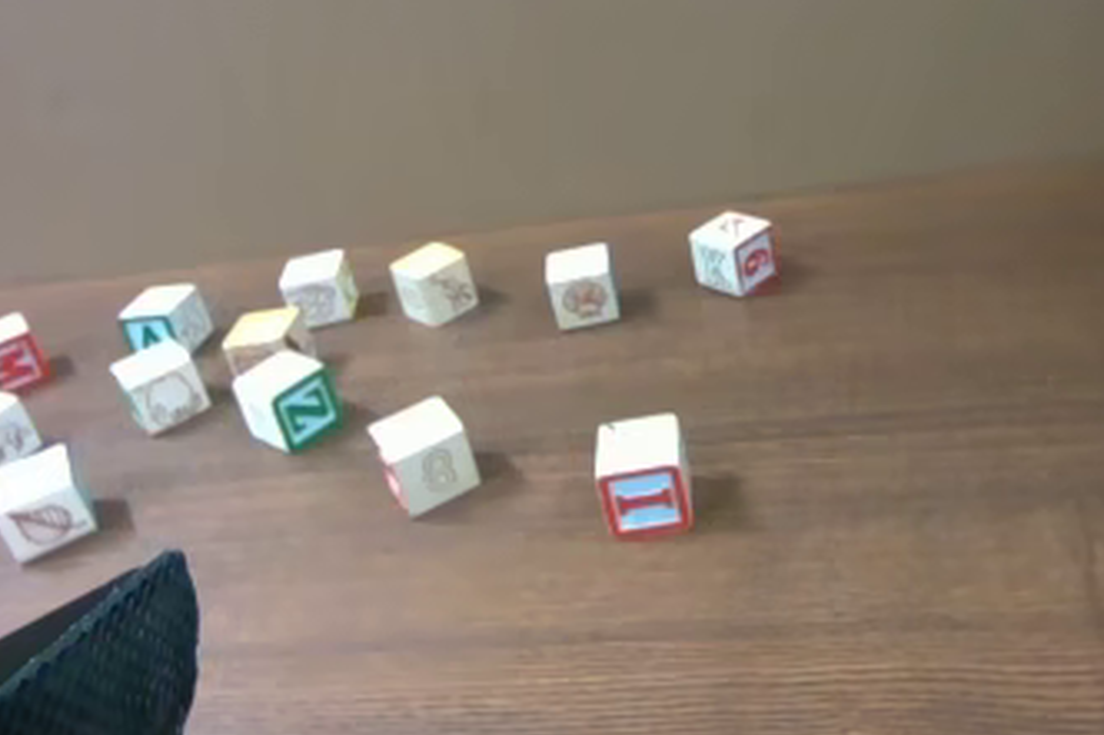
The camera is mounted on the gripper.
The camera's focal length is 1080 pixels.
Input: Please report the distance between the lens and the red-marked cube at (1, 347). [inches] Tell me briefly.
Output: 21.9 inches from the camera.
Input: What gripper opening do I need for the white cube at (420, 440) (inches)? Tell me briefly.
Output: Looks like 1.2 inches.
